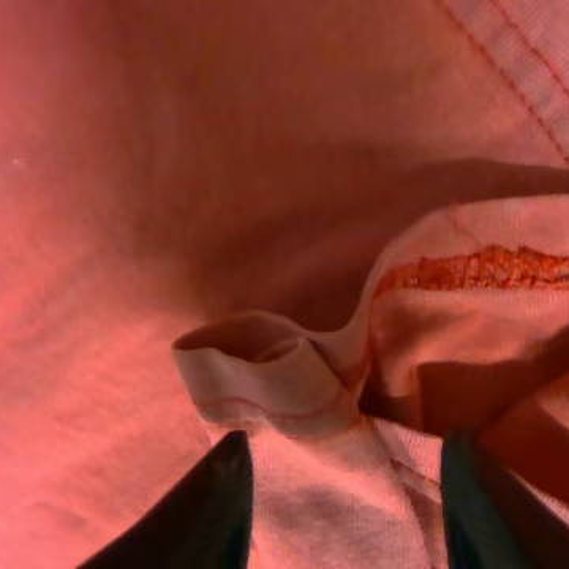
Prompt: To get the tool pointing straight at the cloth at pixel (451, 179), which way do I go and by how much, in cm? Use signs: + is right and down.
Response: 2.1, -4.7

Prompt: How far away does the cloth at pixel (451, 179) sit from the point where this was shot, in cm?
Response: 10.1

